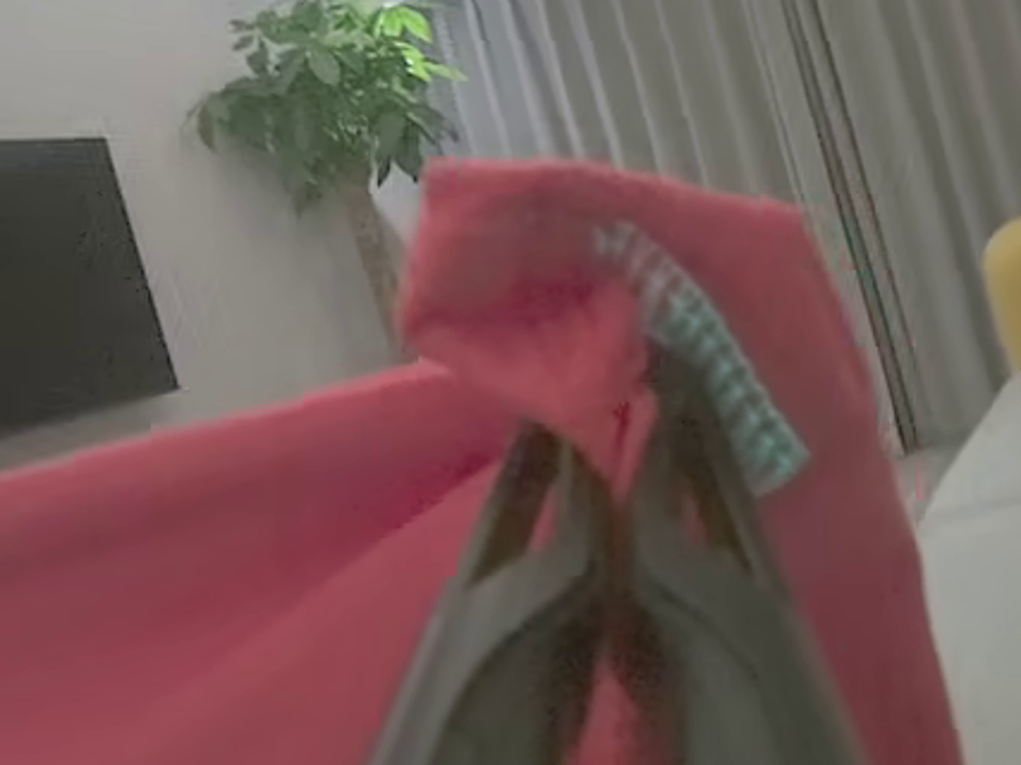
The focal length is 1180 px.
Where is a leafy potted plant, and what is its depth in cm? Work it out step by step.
Location: (328, 108)
Edges: (291, 195), (427, 51)
Size in the image = √((427 - 291)² + (195 - 51)²) = 198 px
Real size ≈ 63.9 cm
Depth = focal length × real size / size in the image = 1180 × 63.9 / 198 = 380.8 cm
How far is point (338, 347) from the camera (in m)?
3.90
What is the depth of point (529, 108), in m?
4.35
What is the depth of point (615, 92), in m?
4.19
